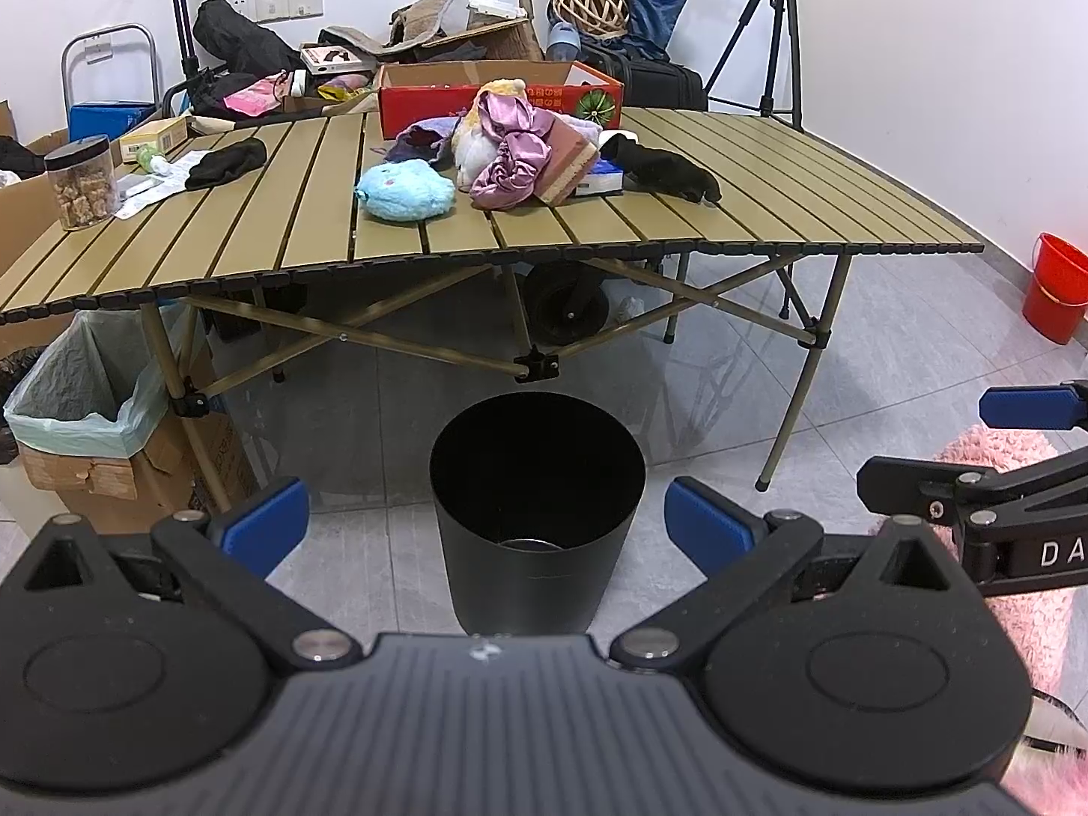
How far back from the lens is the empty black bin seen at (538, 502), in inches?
Estimated at 28.2 in.
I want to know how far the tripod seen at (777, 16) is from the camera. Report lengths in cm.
Depth: 110.4 cm.
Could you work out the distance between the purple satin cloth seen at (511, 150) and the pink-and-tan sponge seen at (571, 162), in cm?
roughly 5.8 cm
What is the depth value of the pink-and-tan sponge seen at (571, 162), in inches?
It's about 18.9 in away.
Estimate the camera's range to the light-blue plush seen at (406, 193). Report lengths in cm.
Maybe 45.6 cm.
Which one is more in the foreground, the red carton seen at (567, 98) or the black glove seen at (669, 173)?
That would be the black glove.
